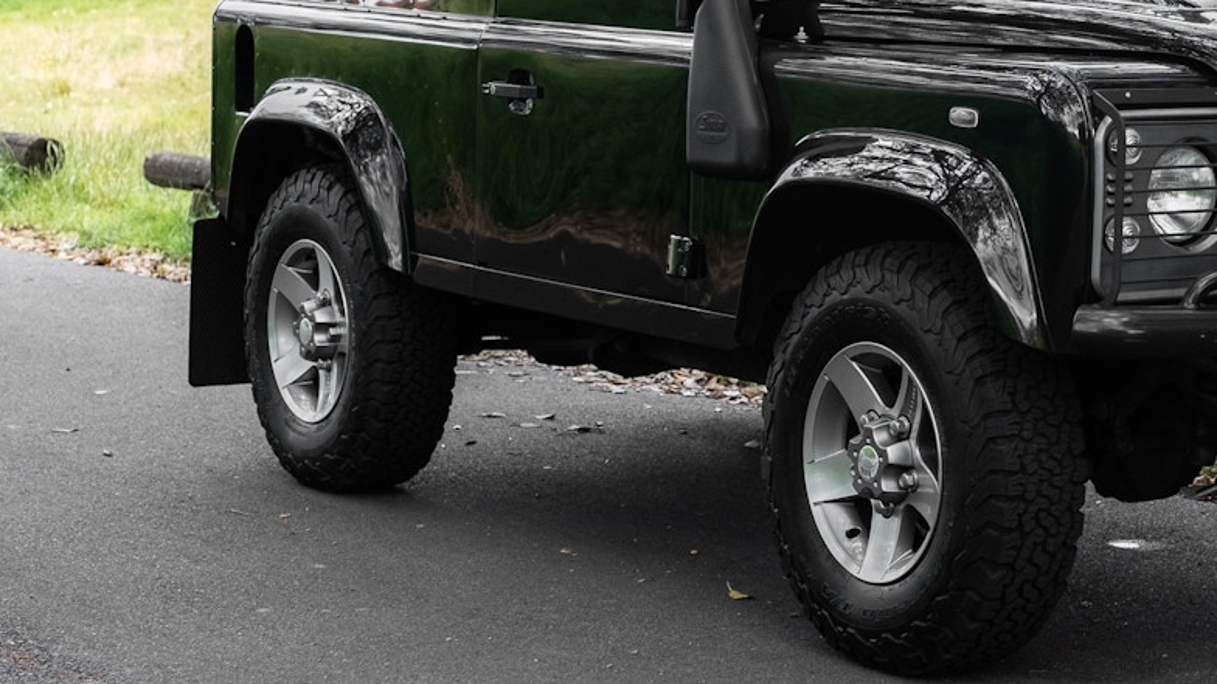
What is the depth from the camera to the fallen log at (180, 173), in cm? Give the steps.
Edge pixels: (142, 167), (210, 174)
Actual span across the view ≈ 37.1 cm
Apparent span = √((210 - 142)² + (174 - 167)²) = 68 px
Focal length ≈ 2440 px
Depth = focal length · actual span / apparent span = 2440 · 37.1 / 68 = 1331.2 cm
